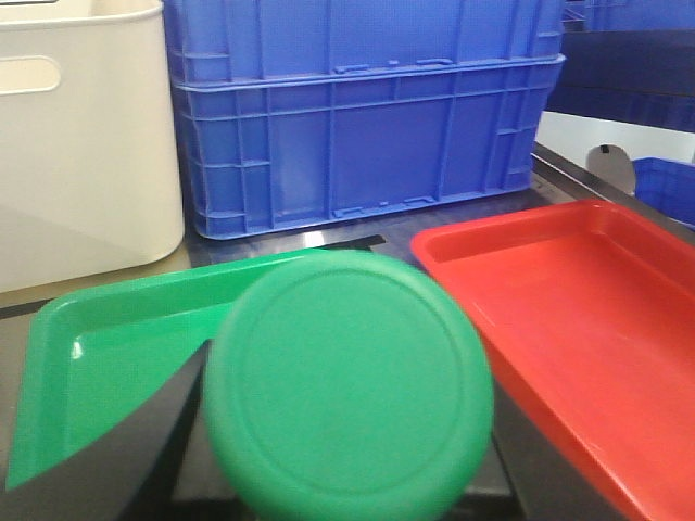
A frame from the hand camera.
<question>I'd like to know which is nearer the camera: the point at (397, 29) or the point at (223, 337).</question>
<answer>I'd say the point at (223, 337).</answer>
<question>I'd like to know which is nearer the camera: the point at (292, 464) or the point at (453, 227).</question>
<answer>I'd say the point at (292, 464).</answer>
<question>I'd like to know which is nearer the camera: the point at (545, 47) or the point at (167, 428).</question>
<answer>I'd say the point at (167, 428).</answer>
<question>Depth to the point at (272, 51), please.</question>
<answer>Roughly 19.0 inches.</answer>
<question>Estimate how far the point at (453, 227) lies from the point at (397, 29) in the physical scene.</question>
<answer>Estimated: 7.9 inches.</answer>
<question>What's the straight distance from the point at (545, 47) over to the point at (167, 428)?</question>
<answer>Straight line: 24.0 inches.</answer>
